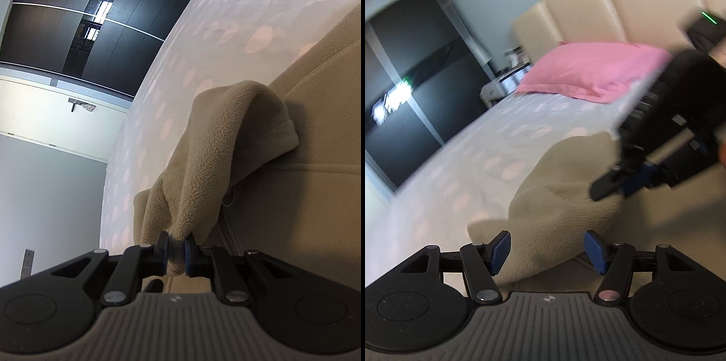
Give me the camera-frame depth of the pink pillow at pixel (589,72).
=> 27.2 in
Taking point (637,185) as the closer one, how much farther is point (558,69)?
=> 26.6 in
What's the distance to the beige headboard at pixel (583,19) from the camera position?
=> 35.6 in
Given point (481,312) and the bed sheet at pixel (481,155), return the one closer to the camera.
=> point (481,312)
